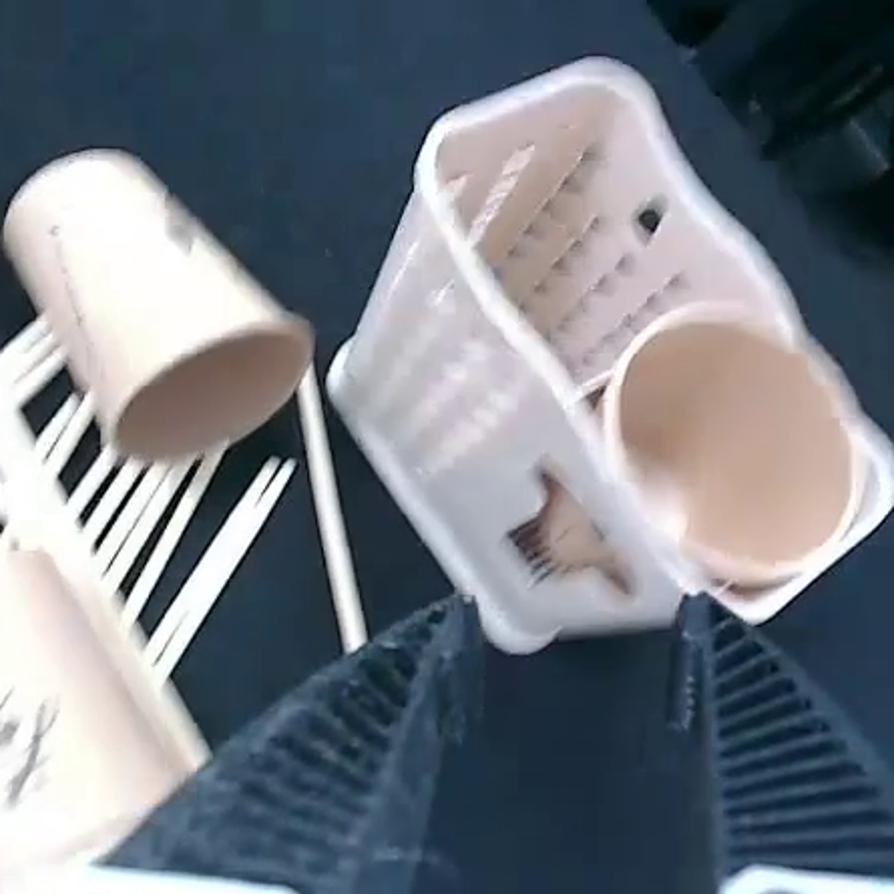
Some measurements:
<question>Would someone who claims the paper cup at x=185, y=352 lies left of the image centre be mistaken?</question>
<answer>no</answer>
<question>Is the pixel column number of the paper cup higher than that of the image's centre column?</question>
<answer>no</answer>
